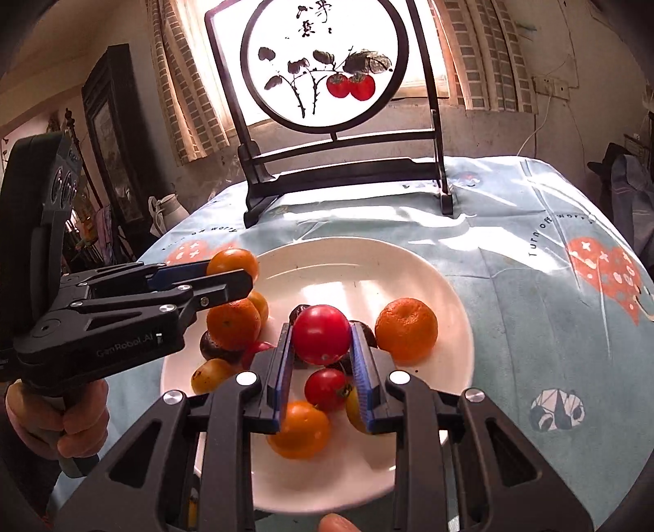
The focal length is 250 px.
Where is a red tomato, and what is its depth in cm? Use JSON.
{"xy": [321, 337], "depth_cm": 10.5}
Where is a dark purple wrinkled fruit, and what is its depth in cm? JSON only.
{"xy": [209, 350], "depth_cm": 19.4}
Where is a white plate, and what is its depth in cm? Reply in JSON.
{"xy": [357, 276], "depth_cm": 25.5}
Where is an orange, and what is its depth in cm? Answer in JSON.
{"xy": [407, 325], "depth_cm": 15.4}
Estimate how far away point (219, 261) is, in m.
0.159
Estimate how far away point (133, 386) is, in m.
0.204
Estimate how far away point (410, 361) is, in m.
0.157
